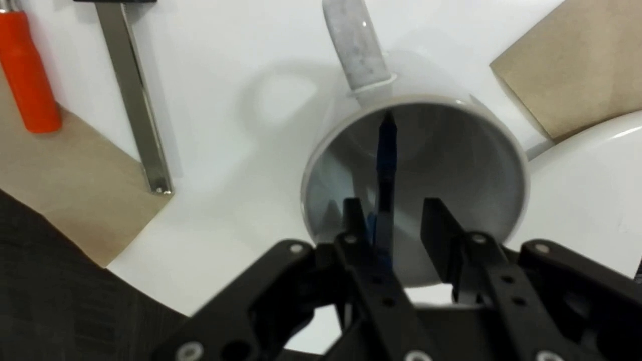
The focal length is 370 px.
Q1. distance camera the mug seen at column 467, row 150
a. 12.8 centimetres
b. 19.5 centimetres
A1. b

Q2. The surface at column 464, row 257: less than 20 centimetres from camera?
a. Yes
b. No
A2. a

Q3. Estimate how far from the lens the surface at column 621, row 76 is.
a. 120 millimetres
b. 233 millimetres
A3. b

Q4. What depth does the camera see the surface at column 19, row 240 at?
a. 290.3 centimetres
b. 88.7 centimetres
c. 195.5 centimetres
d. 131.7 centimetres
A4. d

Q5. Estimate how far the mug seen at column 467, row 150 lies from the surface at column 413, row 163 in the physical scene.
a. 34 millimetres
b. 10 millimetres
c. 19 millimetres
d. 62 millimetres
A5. d

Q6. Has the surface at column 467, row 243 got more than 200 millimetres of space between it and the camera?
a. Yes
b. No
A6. b

